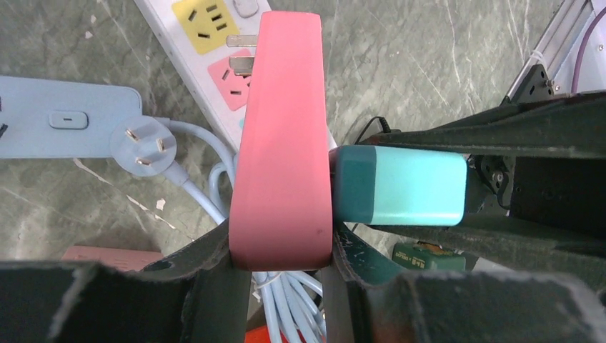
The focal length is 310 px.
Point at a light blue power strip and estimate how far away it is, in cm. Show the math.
Position in the image: (61, 116)
Edges: (71, 82), (71, 157)
Size in the image = 157 - 82 = 75 px
Real size ≈ 4.3 cm
Depth = focal length * real size / size in the image = 310 * 4.3 / 75 = 17.8 cm
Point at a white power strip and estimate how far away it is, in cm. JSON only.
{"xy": [192, 24], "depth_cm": 20.0}
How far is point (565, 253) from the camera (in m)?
0.095
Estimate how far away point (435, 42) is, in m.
0.351
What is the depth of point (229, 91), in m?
0.215
